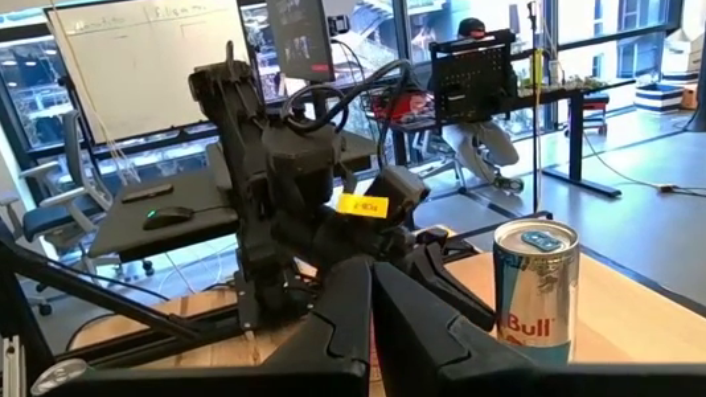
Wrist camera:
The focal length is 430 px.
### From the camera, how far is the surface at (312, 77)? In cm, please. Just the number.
119.4

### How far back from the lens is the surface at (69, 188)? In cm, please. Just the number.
285.9

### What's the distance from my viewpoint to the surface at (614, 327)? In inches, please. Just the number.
15.0

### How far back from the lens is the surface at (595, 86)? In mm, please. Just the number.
2612

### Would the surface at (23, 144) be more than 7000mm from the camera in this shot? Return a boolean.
false

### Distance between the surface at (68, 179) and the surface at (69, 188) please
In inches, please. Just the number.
8.1

